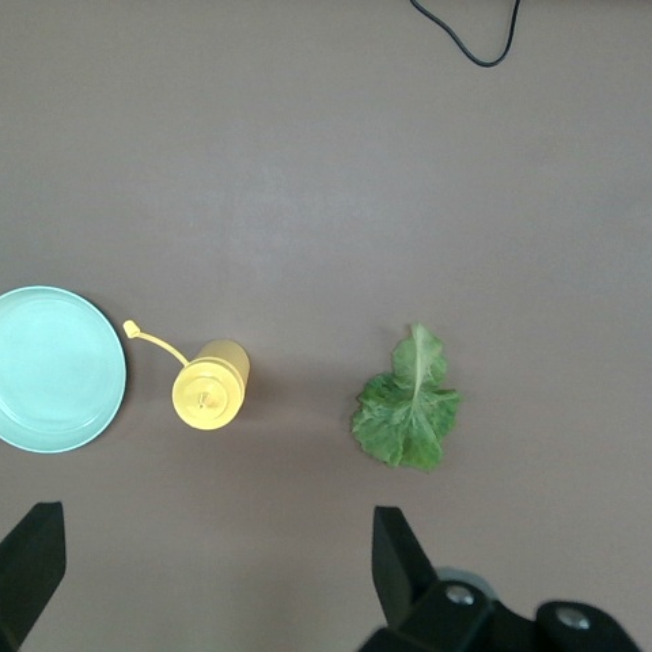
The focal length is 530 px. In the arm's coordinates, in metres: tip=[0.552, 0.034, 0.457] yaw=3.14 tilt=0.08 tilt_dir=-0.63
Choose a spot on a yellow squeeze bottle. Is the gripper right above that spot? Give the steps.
Yellow squeeze bottle: pixel (208, 390)
Spot straight below the gripper: (269, 350)
Offset right in the picture ≈ -0.048 m
Offset up in the picture ≈ -0.014 m
Picture right, in the arm's axes = (cos(yaw), sin(yaw)) = (cos(3.14), sin(3.14)) = (-1.000, 0.002)
Picture up, in the arm's axes = (-sin(yaw), cos(yaw)) = (-0.002, -1.000)
Move = offset right × picture right + offset up × picture up = -0.048 × (-1.000, 0.002) + (-0.014) × (-0.002, -1.000) = (0.048, 0.014) m
New position = tip + move = (0.552, 0.034) + (0.048, 0.014) = (0.600, 0.048) m
Length of the move = √(0.048² + 0.014²) = 0.050 m
Lined up (within 0.02 m)? 0.050 ≥ 0.02, so no
